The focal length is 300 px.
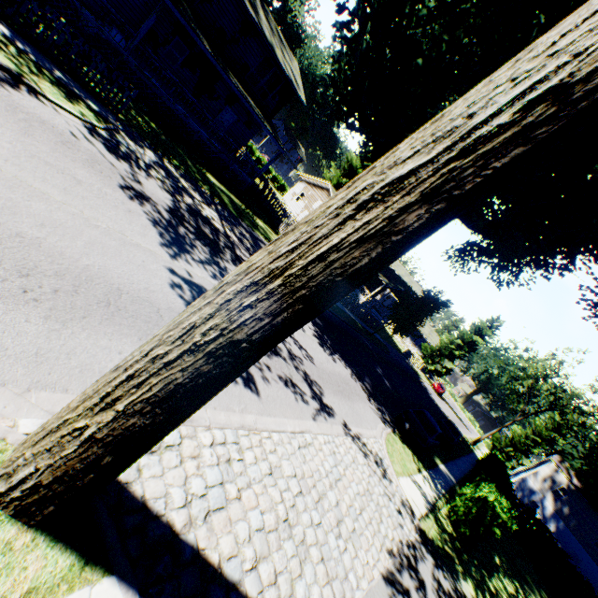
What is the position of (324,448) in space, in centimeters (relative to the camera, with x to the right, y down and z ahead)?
(71, 413, 823)

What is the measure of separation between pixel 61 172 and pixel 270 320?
7.49 m

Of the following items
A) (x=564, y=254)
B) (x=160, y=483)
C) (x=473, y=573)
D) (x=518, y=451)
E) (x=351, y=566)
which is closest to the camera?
(x=160, y=483)

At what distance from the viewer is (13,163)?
18.7 feet

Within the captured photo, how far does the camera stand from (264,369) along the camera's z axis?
8445 millimetres

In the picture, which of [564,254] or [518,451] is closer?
[564,254]

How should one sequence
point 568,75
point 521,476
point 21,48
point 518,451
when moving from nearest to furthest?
1. point 568,75
2. point 21,48
3. point 521,476
4. point 518,451

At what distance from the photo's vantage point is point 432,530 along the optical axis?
35.5 feet

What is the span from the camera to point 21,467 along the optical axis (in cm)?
271

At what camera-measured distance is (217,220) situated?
44.3 feet

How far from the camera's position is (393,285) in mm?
40250

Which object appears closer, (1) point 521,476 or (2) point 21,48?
(2) point 21,48

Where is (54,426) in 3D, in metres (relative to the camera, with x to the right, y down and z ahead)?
(-2.15, 1.12, 2.63)

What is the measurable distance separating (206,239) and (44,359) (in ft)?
25.5

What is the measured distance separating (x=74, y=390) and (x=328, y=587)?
5.41m

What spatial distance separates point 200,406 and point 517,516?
118ft

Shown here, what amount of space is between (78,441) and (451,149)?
3.54 metres

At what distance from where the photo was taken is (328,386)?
1163 centimetres

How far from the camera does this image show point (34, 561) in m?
2.68

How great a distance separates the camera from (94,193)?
23.6 feet

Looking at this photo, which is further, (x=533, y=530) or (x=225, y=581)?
(x=533, y=530)

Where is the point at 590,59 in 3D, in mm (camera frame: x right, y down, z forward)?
(1632, -1339, 1671)

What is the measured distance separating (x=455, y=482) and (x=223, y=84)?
31.5m
